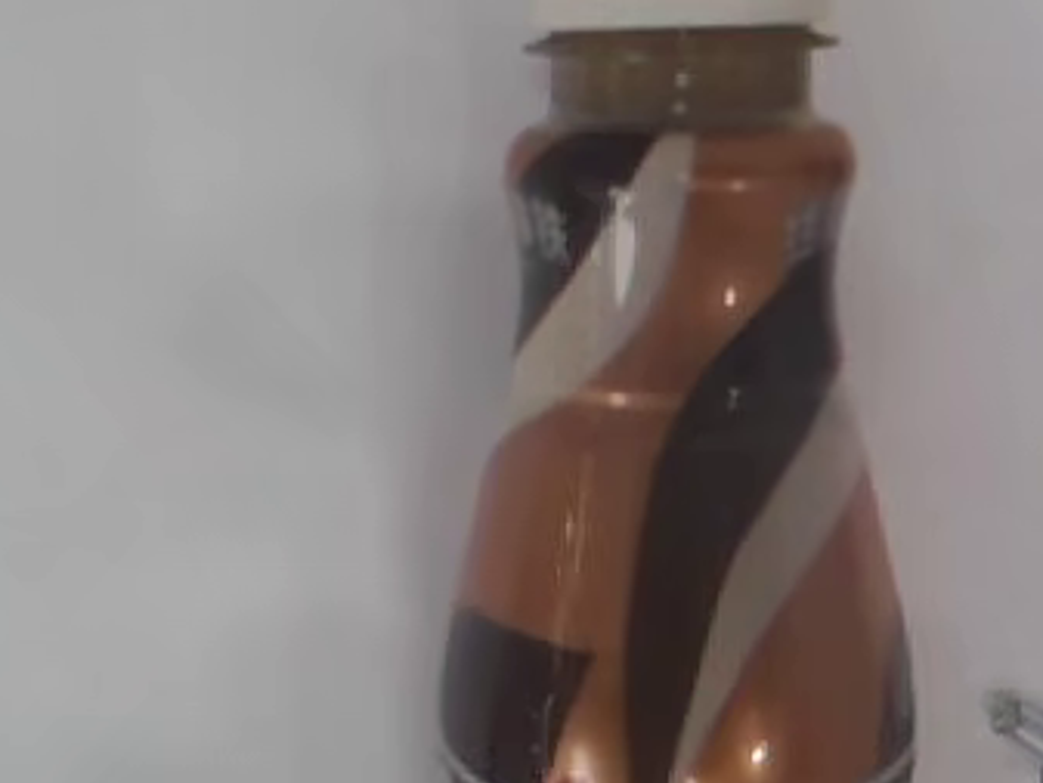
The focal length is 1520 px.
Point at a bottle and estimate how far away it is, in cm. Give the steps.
Position in the image: (679, 660)
Edge pixels: (462, 595), (895, 595)
Apparent size = 895 - 462 = 433 px
Physical size ~ 4.9 cm
Distance = focal length * physical size / apparent size = 1520 * 4.9 / 433 = 17.2 cm
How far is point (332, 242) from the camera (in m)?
0.19
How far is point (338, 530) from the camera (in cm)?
20.5
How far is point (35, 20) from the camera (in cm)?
17.7
